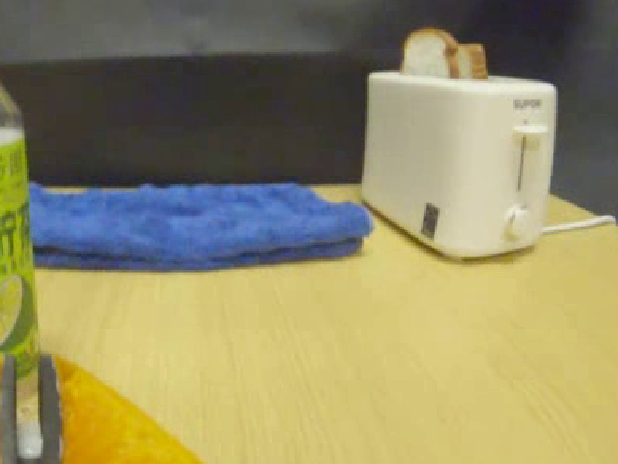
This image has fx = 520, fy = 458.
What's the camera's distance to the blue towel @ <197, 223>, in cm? ~45.9 cm
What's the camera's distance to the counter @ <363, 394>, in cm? ~27.3 cm
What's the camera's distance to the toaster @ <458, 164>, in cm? ~42.4 cm
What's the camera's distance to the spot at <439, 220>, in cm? ~45.4 cm
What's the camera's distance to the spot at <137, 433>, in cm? ~10.7 cm
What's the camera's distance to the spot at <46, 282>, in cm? ~35.4 cm
